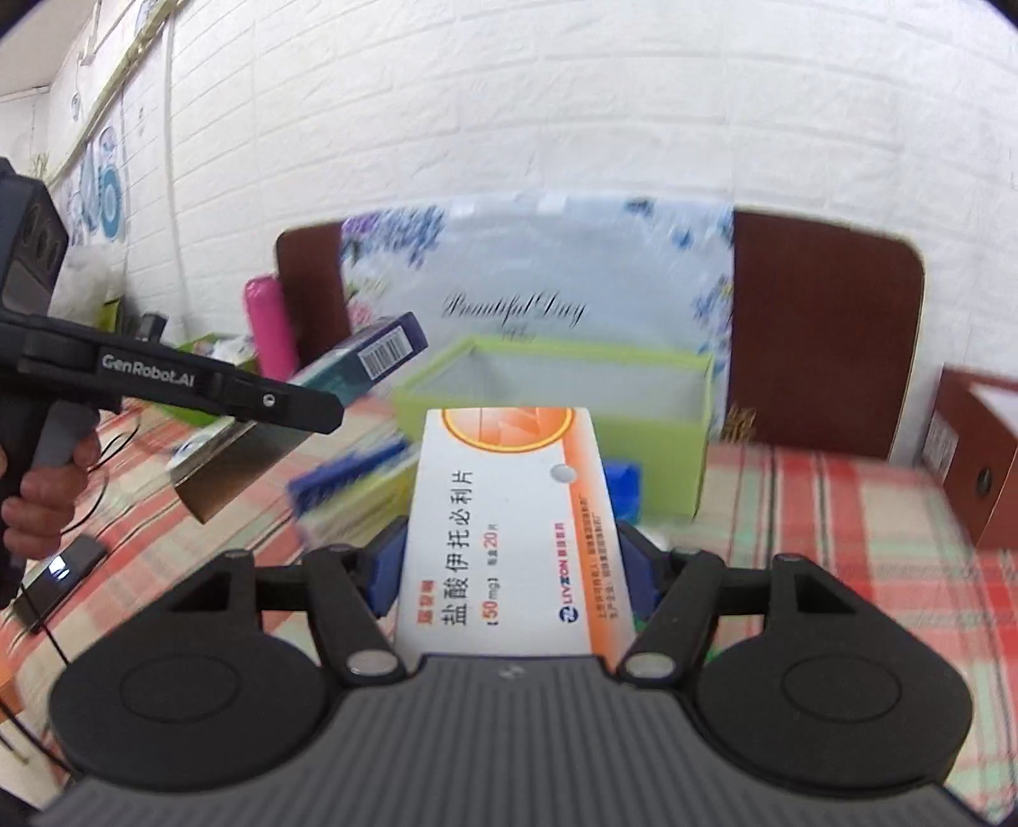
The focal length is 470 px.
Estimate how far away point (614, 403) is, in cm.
50.0
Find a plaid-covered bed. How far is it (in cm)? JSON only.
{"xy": [847, 509], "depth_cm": 33.1}
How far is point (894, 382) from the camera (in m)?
0.365
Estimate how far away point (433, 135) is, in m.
0.488
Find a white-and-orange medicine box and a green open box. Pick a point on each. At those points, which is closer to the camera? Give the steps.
White-and-orange medicine box: at (509, 509), depth ≈ 13.3 cm
Green open box: at (572, 376), depth ≈ 50.9 cm
Depths: 13.3 < 50.9
Closer to the camera: white-and-orange medicine box
